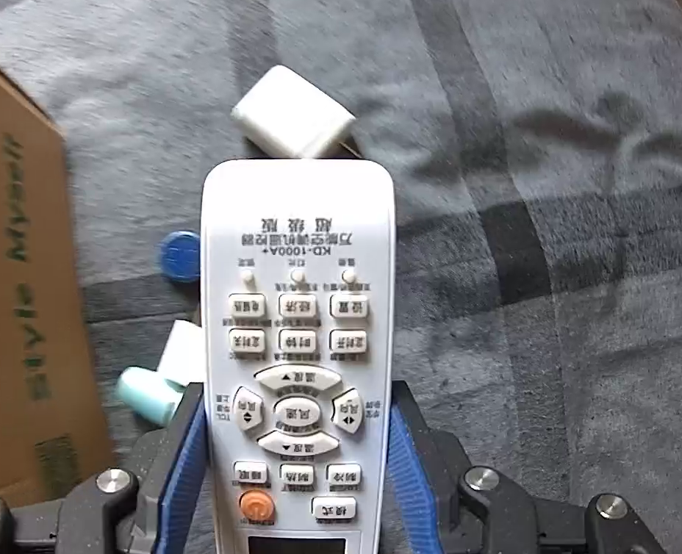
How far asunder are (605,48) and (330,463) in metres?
0.310

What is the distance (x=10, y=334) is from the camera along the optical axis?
14.9cm

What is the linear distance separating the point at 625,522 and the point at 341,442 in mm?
69

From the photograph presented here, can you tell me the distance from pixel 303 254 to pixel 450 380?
145 mm

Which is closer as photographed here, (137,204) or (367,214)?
(367,214)

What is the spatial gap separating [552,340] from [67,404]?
24.6 cm

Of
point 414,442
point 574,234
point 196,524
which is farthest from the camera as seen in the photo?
point 574,234

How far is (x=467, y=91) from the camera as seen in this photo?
0.239m

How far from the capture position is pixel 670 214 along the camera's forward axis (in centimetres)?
23.1

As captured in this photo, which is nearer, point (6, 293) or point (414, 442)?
point (414, 442)

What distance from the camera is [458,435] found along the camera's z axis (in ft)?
0.710

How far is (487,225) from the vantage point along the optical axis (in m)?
0.229

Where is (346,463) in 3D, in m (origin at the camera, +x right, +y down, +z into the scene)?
(0.002, 0.046, 0.106)

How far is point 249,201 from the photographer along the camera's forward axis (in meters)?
0.103

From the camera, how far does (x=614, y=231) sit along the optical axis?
23.0 cm

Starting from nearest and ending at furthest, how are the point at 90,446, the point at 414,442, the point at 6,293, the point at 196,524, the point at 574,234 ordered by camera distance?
1. the point at 414,442
2. the point at 6,293
3. the point at 90,446
4. the point at 196,524
5. the point at 574,234

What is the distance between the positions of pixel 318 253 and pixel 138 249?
161 millimetres

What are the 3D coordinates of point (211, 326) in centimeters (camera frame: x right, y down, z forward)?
(-3.1, 1.2, 10.4)

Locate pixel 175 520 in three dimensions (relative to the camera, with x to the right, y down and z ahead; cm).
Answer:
(-2.9, 4.5, 7.0)

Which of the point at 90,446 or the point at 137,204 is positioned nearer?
the point at 90,446

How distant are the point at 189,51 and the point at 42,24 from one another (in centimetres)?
13.5

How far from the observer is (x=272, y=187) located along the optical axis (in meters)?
0.104

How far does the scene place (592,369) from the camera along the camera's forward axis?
8.70 inches
